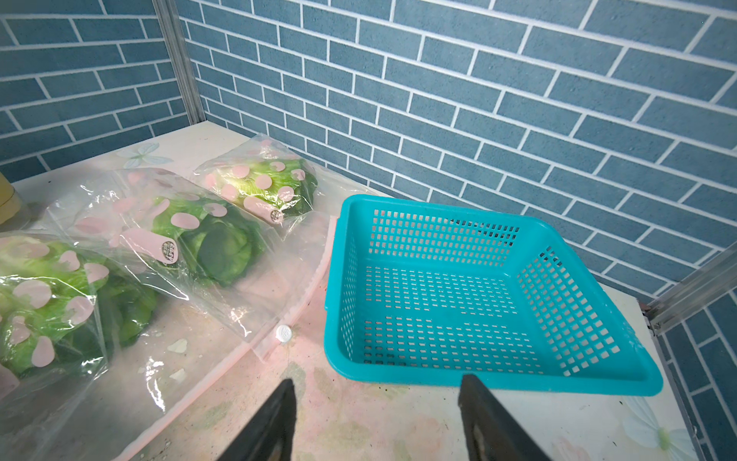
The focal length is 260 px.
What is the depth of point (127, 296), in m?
0.284
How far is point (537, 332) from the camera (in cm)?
40.0
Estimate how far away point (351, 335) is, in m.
0.325
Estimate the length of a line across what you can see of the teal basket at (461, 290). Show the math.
Real size ≈ 35.7 cm
Edge pixels: (328, 285), (618, 310)
Apparent size = √((618 - 328)² + (310 - 285)²) = 291 px
